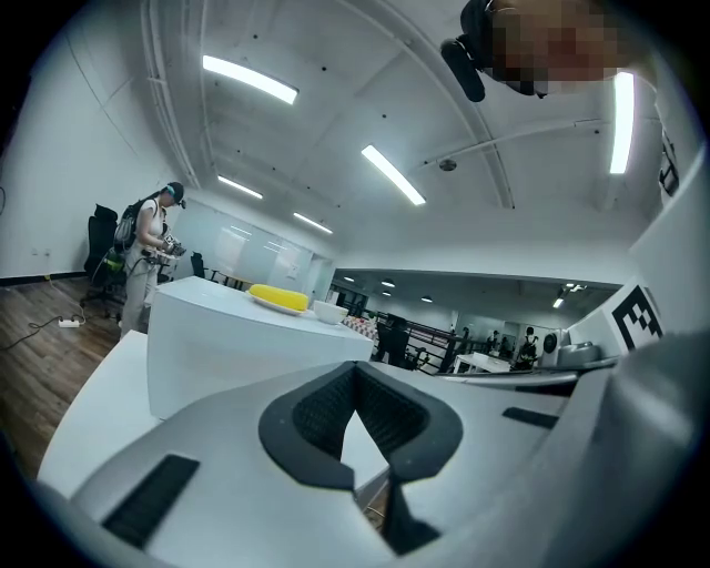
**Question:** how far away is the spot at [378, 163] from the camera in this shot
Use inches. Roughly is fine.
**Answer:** 72 in.

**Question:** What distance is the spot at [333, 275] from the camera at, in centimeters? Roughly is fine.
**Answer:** 548 cm.

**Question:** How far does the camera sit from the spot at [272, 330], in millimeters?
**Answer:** 287 mm.

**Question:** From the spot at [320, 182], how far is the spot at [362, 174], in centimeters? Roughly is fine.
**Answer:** 127 cm.

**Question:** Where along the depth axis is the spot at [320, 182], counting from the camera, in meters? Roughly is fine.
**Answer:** 3.91 m.

